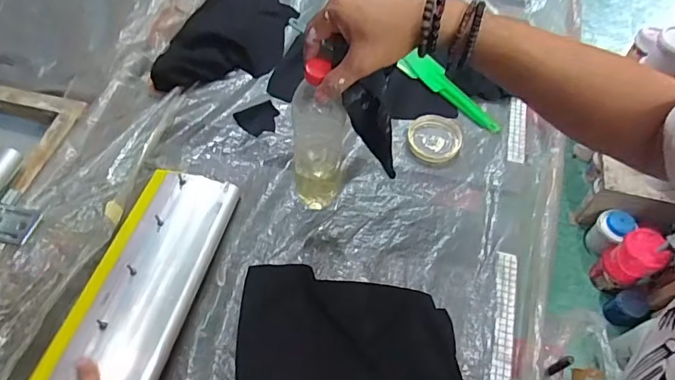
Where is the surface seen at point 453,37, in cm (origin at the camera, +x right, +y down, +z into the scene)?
(10.5, -13.8, 43.5)

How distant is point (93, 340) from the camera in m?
0.57

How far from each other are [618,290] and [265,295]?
136.8 centimetres

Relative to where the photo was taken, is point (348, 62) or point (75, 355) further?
point (75, 355)

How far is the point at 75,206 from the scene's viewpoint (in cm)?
68.1

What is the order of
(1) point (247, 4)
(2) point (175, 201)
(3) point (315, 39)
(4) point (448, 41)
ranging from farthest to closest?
(1) point (247, 4) → (2) point (175, 201) → (3) point (315, 39) → (4) point (448, 41)

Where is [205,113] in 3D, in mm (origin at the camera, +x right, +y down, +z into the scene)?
(-229, -133, 840)

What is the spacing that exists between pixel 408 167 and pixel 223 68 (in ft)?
1.29

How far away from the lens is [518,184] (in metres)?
0.80

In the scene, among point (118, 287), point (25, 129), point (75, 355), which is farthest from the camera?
point (25, 129)

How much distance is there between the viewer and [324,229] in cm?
73.0

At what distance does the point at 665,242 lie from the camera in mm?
1375

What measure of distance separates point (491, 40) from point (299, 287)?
0.41 meters

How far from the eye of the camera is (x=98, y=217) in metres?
0.68

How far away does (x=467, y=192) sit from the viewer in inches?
30.58

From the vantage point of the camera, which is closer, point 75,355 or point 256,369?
point 75,355

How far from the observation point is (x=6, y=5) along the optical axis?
0.98 metres

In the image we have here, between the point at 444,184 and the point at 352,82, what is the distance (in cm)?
35.8

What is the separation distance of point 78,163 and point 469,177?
613mm

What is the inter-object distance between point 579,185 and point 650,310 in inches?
18.45

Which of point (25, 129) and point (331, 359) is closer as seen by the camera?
point (331, 359)

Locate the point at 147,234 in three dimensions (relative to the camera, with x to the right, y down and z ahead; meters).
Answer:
(-0.263, 0.062, 0.663)

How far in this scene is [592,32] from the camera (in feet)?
8.08
